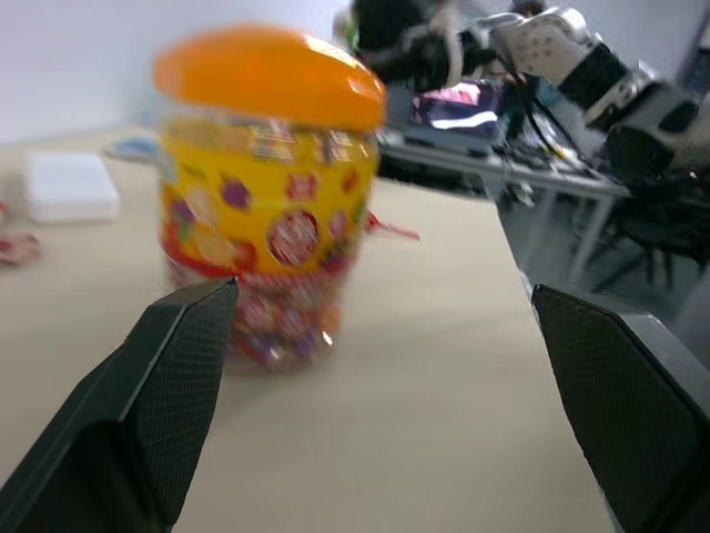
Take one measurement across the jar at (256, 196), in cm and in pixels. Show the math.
Actual size ~ 12.8 cm
Opposite edges: (160, 183), (367, 211)
Size in pixels = sqrt((367 - 160)**2 + (211 - 183)**2) = 209 px
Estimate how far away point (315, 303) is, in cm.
28.5
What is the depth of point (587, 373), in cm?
8.0
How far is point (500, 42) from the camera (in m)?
0.427
